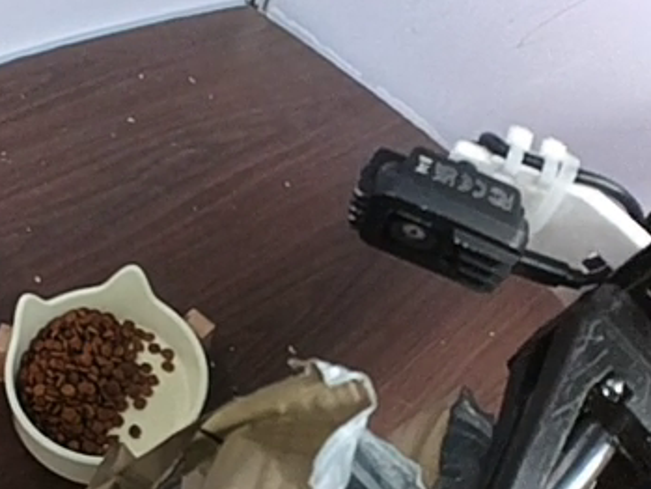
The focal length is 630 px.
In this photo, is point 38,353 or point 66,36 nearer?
point 38,353

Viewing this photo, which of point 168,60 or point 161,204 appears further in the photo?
point 168,60

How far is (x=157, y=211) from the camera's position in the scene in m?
0.539

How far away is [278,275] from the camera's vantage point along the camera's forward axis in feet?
1.757

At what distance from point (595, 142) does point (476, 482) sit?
2.160 feet

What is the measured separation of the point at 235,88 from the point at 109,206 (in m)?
0.254

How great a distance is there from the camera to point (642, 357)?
152mm

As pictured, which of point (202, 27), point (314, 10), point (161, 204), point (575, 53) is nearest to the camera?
point (161, 204)

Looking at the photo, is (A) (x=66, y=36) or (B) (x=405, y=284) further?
(A) (x=66, y=36)

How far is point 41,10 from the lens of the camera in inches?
25.55

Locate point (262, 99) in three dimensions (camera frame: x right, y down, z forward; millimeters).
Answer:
(-72, -168, 716)

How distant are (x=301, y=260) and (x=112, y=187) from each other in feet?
0.595

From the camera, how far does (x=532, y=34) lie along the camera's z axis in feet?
2.352

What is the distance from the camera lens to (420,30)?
0.808m

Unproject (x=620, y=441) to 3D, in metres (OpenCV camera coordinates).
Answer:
(0.082, 0.051, 0.154)

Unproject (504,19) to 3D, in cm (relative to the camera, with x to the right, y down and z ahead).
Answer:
(22.1, -28.2, 73.1)

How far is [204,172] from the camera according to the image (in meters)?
0.593

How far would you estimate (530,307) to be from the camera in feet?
2.075

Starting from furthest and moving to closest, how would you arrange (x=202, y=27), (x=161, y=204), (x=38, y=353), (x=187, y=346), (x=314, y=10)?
(x=314, y=10) > (x=202, y=27) > (x=161, y=204) > (x=187, y=346) > (x=38, y=353)

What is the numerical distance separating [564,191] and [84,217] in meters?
0.427

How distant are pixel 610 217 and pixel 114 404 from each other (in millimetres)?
310

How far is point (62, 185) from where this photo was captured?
522mm

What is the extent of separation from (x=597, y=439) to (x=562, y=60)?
651 mm
